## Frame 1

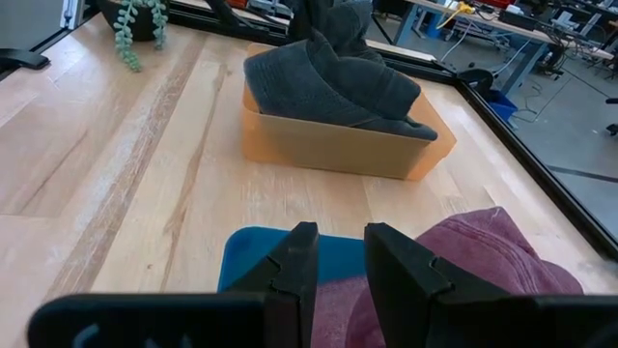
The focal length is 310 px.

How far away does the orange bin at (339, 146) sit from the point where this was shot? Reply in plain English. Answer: Looks like 35.3 cm.
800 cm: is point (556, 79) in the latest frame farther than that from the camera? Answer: no
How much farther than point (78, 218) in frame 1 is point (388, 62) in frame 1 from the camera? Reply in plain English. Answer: by 40.8 cm
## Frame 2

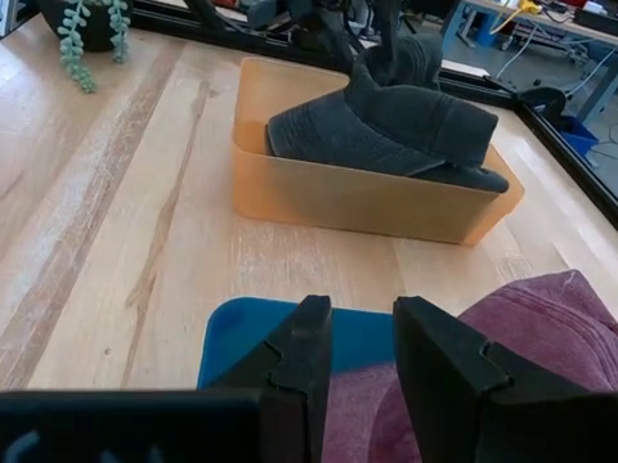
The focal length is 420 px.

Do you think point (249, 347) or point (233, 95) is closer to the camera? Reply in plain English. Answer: It's point (249, 347).
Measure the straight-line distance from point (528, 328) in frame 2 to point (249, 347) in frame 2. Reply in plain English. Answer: It comes to 12.9 cm.
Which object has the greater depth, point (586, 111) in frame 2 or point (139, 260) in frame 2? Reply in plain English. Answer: Point (586, 111) in frame 2, by depth.
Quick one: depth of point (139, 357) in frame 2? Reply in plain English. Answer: Depth: 24.2 cm.
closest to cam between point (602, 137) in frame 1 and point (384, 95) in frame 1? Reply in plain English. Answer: Point (384, 95) in frame 1, it seems.
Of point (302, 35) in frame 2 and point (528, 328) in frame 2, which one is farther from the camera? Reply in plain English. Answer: The more distant is point (302, 35) in frame 2.
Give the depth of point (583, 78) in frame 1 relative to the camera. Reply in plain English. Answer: About 424.3 cm from the camera.
